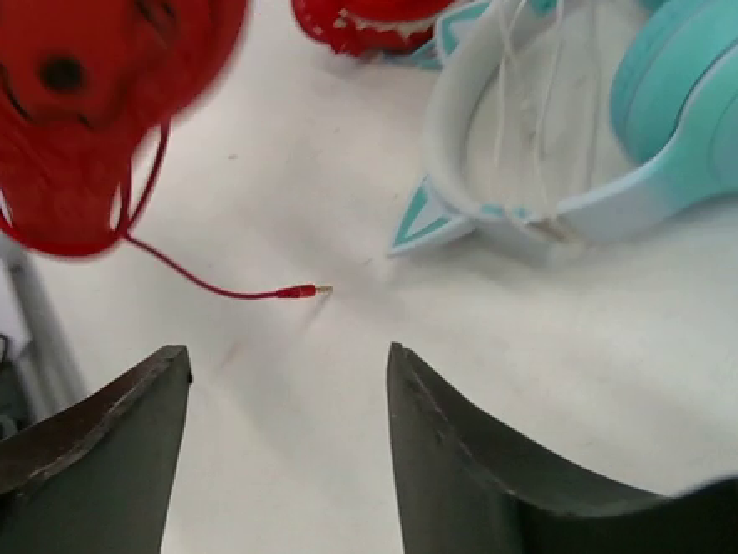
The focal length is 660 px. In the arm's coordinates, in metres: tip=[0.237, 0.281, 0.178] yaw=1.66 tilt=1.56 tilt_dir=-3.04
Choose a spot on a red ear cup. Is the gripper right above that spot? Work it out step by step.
Red ear cup: pixel (67, 12)
Spot straight below the gripper: (536, 547)
Error right in the picture ≈ -0.001 m
Error up in the picture ≈ 0.043 m
Picture right, in the arm's axes = (cos(yaw), sin(yaw)) = (cos(1.66), sin(1.66)) = (-0.089, 0.996)
Picture up, in the arm's axes = (-sin(yaw), cos(yaw)) = (-0.996, -0.089)
Move = error right × picture right + error up × picture up = -0.001 × (-0.089, 0.996) + 0.043 × (-0.996, -0.089) = (-0.043, -0.005) m
Goal = tip + move = (0.237, 0.281) + (-0.043, -0.005) = (0.194, 0.276) m
Length of the move = √((-0.043)² + (-0.005)²) = 0.043 m
Lined up (within 0.02 m)? 0.043 ≥ 0.02, so no
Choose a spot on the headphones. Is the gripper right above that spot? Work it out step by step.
Headphones: pixel (733, 79)
Spot straight below the gripper: (536, 547)
Error right in the picture ≈ 0.121 m
Error up in the picture ≈ 0.113 m
Picture right, in the arm's axes = (cos(yaw), sin(yaw)) = (cos(1.66), sin(1.66)) = (-0.089, 0.996)
Picture up, in the arm's axes = (-sin(yaw), cos(yaw)) = (-0.996, -0.089)
Move = error right × picture right + error up × picture up = 0.121 × (-0.089, 0.996) + 0.113 × (-0.996, -0.089) = (-0.123, 0.110) m
Goal = tip + move = (0.237, 0.281) + (-0.123, 0.110) = (0.114, 0.391) m
Length of the move = √((-0.123)² + 0.110²) = 0.165 m
Lined up (within 0.02 m)? 0.165 ≥ 0.02, so no
